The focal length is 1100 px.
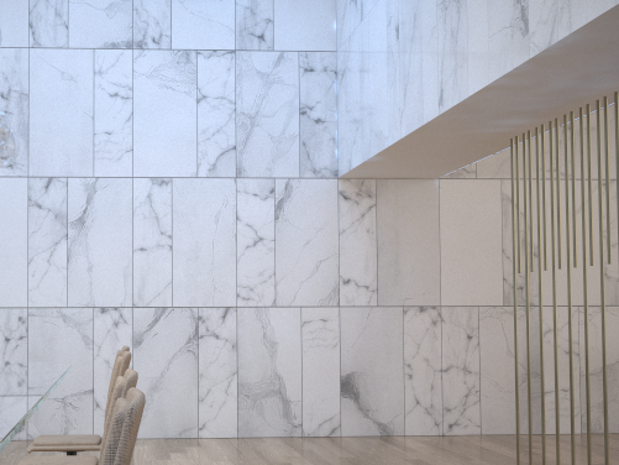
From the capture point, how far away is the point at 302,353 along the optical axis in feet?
34.8

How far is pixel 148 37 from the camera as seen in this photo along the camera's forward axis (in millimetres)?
10579

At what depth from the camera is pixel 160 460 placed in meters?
8.77

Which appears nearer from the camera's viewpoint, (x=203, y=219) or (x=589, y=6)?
(x=589, y=6)

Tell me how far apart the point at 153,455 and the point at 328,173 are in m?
3.33

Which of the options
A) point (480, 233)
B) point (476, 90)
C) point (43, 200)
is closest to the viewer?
point (476, 90)

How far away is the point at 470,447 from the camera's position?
389 inches

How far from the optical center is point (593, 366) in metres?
11.1

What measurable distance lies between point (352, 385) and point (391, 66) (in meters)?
3.38

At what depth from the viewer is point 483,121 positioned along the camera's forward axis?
7.75 meters

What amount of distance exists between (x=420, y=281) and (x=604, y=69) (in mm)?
4903

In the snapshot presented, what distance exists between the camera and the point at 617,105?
6.53m

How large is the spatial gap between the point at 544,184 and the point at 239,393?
4102mm

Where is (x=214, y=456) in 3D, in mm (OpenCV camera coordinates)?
(-788, 1862, 9034)

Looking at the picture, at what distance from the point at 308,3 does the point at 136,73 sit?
1.83 meters

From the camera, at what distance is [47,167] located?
10.3 m

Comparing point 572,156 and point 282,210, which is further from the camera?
point 282,210

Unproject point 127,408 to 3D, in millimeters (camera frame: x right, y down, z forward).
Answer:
(-419, 407, 2497)

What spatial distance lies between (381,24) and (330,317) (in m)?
3.00

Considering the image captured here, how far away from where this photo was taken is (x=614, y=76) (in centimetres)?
635

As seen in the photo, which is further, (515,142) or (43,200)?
(43,200)

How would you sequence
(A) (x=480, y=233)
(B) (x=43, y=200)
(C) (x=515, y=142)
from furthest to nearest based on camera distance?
(A) (x=480, y=233)
(B) (x=43, y=200)
(C) (x=515, y=142)

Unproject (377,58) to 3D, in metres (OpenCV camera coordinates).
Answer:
(0.55, -1.43, 9.21)
